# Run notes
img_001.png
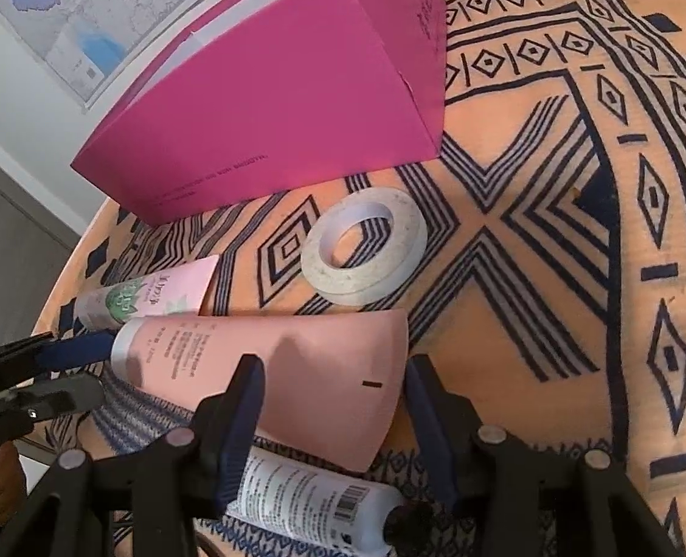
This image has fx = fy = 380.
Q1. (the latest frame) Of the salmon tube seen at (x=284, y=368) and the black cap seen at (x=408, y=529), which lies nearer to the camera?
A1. The black cap

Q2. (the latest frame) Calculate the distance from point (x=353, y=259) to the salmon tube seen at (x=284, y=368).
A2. 6.2 centimeters

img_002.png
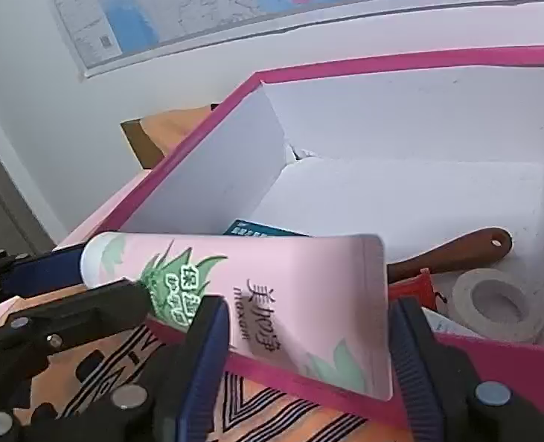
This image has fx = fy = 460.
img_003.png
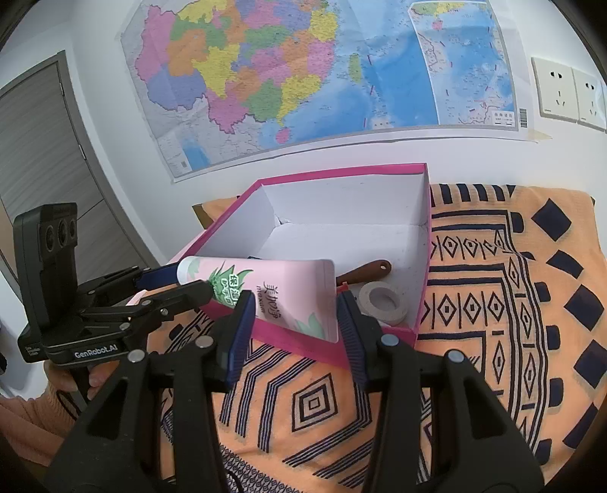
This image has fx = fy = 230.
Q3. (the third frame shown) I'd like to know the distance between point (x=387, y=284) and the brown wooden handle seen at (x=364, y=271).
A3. 3.8 centimeters

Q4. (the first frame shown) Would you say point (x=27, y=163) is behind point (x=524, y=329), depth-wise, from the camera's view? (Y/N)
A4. Y

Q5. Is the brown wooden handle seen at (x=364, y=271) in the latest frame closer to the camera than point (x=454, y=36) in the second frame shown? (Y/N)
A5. Y

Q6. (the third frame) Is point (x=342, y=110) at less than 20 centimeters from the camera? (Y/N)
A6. N

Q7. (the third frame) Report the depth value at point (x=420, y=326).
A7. 21.1 centimeters

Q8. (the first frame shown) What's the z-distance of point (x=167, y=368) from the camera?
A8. 15.7 centimeters

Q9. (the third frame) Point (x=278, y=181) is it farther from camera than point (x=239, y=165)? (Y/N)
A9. N

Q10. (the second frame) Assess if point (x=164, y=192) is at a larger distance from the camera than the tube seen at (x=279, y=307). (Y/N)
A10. Y

